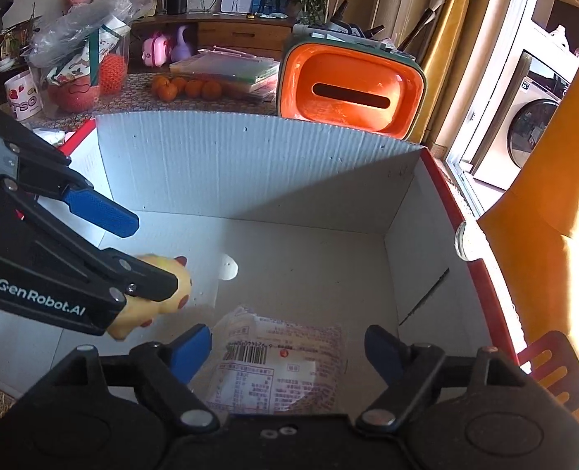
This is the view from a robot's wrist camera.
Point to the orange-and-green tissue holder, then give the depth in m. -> column 349, row 87, 0.35 metres
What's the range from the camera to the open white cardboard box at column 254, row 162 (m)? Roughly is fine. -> 0.24 metres
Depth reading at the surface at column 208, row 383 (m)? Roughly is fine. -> 0.16 metres
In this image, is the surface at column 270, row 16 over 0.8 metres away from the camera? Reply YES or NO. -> YES
